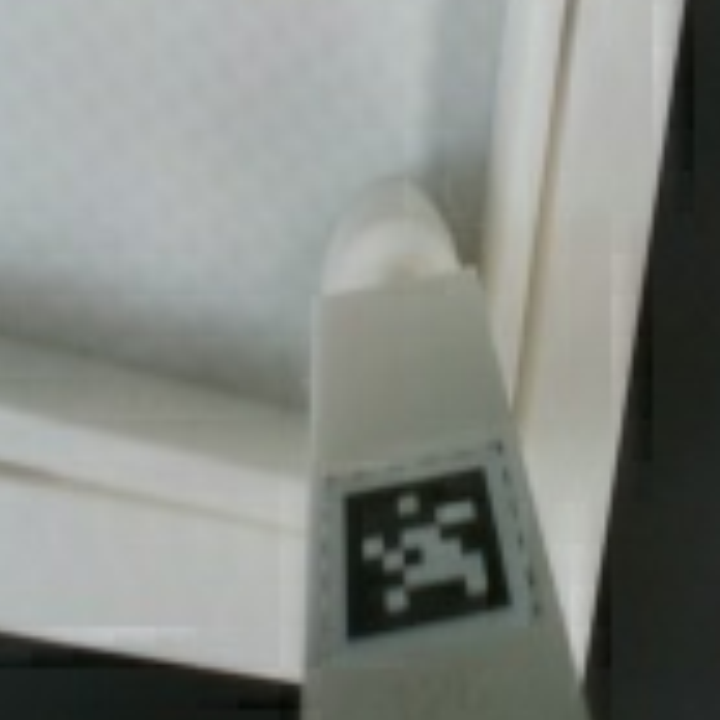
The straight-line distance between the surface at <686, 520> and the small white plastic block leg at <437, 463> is 12 cm.
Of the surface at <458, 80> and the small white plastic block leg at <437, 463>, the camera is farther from the surface at <458, 80>.
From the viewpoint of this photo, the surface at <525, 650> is 9 cm away.
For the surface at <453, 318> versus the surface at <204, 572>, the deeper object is the surface at <204, 572>.
